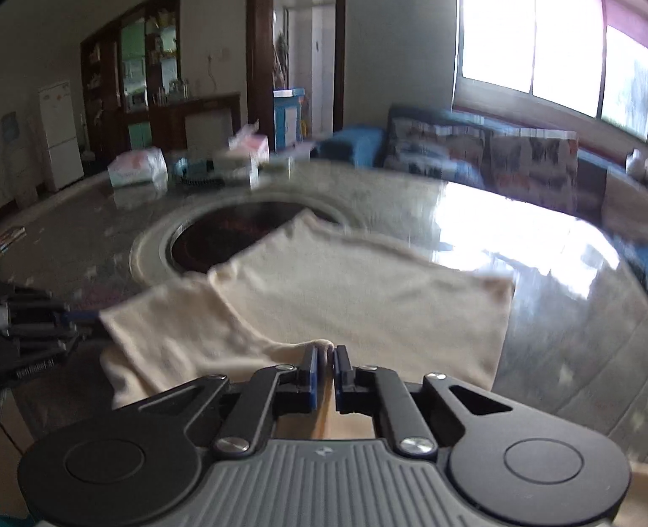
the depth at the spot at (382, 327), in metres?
0.254 metres
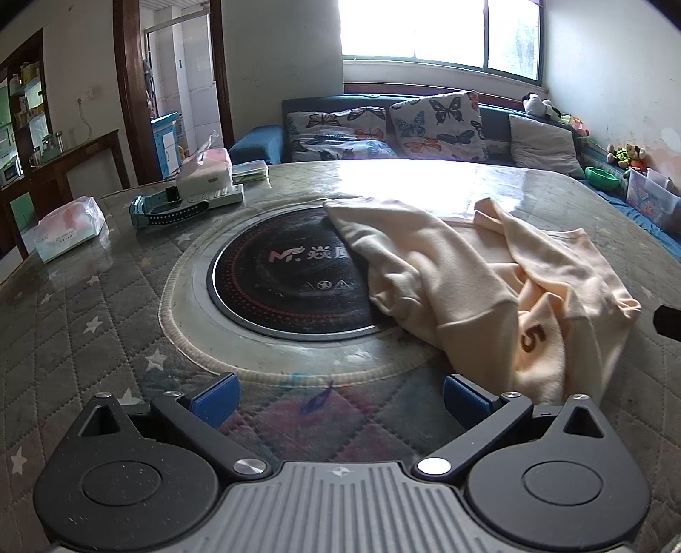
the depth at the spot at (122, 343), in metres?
0.223 metres
